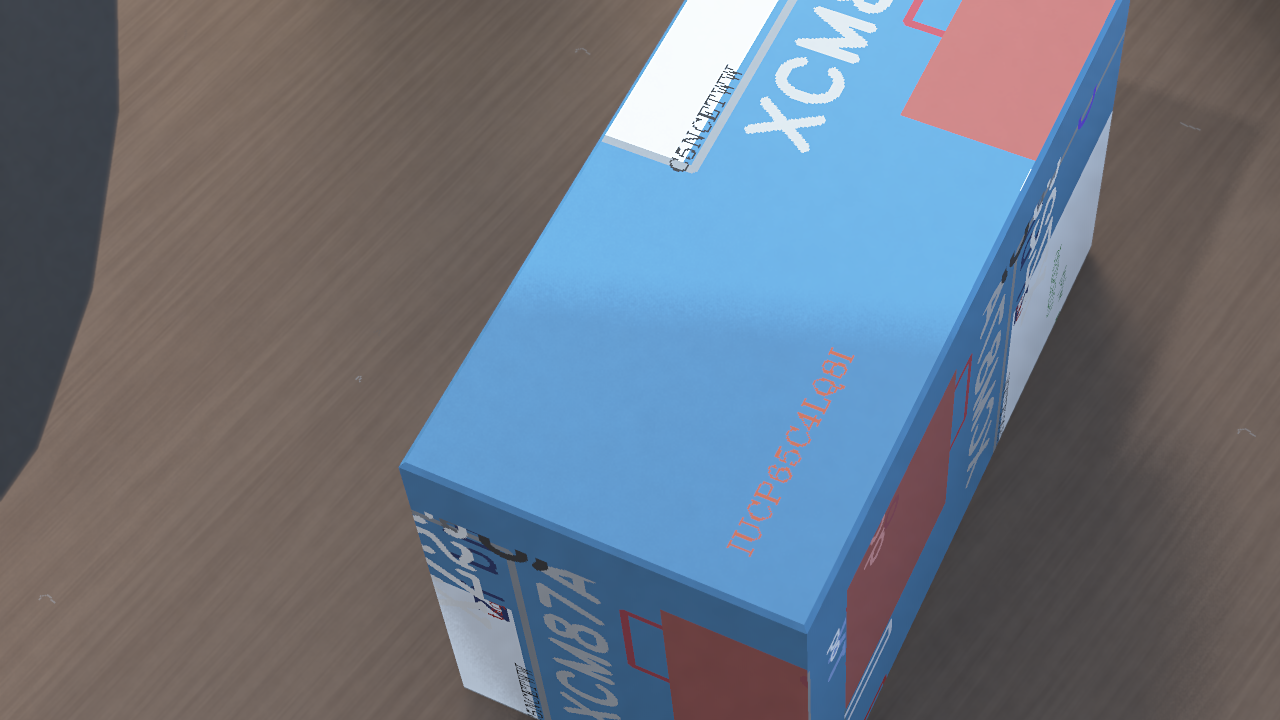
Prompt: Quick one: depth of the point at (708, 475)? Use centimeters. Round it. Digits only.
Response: 35

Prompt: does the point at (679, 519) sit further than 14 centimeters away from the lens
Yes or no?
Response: yes

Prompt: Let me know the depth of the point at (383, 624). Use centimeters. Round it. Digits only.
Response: 43

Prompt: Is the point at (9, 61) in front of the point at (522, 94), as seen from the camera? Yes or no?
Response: yes

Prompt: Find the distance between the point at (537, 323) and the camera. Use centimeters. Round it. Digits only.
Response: 36

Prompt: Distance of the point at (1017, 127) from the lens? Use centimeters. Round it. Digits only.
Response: 38

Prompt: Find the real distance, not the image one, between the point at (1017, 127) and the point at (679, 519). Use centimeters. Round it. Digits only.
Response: 9

